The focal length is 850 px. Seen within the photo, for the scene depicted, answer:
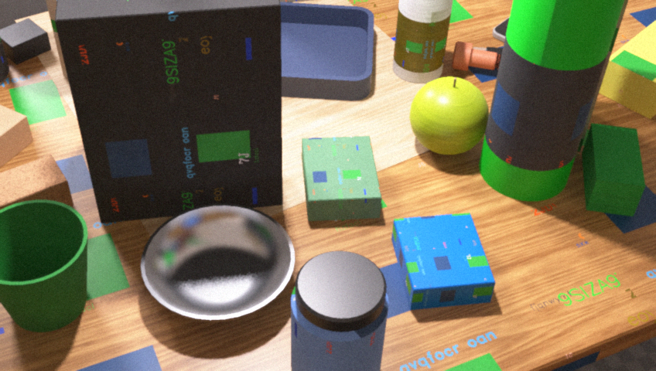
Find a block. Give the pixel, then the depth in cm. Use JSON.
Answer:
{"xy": [613, 170], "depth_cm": 78.9}

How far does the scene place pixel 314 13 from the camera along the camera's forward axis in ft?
3.288

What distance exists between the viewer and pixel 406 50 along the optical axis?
916mm

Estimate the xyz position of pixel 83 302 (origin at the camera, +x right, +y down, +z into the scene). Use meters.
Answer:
(-0.202, 0.097, 0.698)

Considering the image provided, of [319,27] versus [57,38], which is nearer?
[57,38]

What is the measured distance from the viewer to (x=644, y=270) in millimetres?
755

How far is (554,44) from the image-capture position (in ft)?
2.265

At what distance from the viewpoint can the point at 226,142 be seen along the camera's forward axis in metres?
0.732

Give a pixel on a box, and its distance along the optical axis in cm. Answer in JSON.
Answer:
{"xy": [175, 102], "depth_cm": 69.3}

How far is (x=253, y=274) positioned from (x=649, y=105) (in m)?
0.468

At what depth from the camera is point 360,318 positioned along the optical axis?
574 millimetres

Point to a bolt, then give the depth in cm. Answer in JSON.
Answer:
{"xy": [473, 57], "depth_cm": 94.4}

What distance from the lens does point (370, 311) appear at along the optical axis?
577 mm

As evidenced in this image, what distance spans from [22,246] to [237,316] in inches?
7.60

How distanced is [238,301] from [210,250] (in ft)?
0.206

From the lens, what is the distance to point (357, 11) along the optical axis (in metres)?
0.996

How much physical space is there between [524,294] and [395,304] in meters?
0.113

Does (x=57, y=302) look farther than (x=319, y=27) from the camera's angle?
No

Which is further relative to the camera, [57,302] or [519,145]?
[519,145]

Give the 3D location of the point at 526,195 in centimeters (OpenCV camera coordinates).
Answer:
(18.9, 1.0, 80.9)
